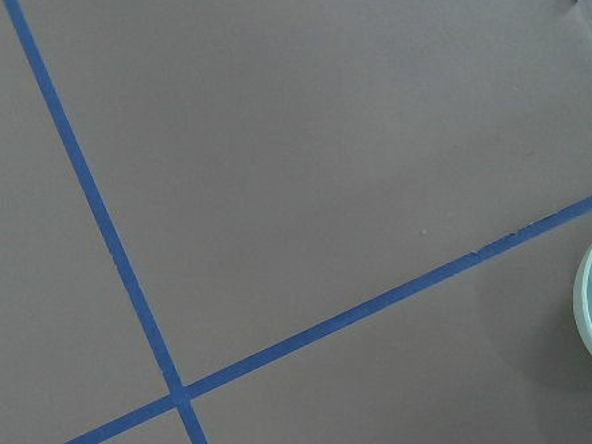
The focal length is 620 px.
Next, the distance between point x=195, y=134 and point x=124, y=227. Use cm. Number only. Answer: 8.6
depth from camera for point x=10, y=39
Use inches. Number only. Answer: 19.1
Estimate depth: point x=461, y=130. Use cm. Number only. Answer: 47.3
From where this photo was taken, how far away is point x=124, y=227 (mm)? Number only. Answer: 454
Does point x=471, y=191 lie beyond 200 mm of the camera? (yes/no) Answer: Yes.
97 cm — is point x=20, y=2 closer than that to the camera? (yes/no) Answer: Yes.
